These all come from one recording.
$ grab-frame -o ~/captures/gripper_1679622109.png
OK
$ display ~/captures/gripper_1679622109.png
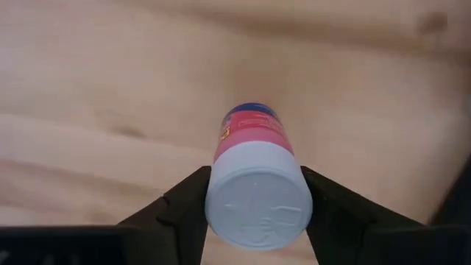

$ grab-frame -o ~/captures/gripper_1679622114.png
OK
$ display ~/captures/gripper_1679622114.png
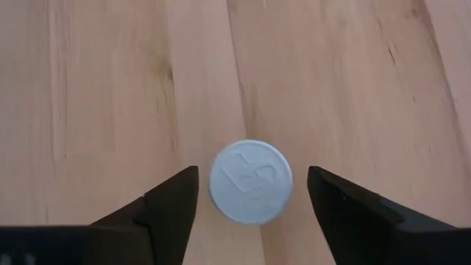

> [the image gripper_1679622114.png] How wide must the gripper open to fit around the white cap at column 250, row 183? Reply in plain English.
A grasp on the white cap at column 250, row 183 requires a jaw opening of about 3.2 centimetres.
